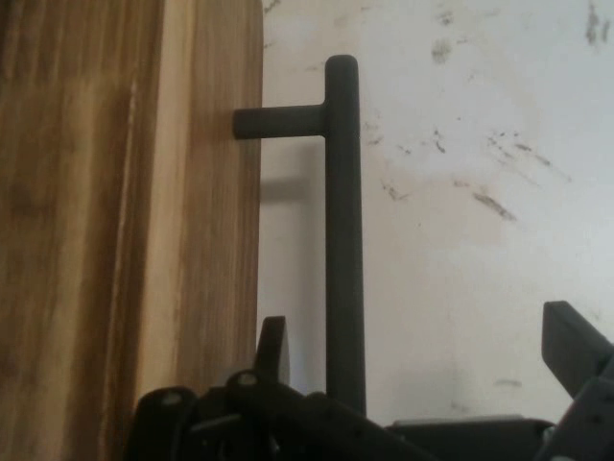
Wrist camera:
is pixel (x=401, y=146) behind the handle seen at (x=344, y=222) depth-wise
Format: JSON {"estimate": true}
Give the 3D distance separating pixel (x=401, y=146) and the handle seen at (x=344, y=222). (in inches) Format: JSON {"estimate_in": 3}
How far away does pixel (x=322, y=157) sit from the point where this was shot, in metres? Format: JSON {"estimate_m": 0.32}
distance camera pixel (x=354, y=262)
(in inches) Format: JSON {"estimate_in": 10}
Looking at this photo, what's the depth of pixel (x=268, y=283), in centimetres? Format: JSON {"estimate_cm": 30}
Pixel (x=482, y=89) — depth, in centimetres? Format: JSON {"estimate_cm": 31}
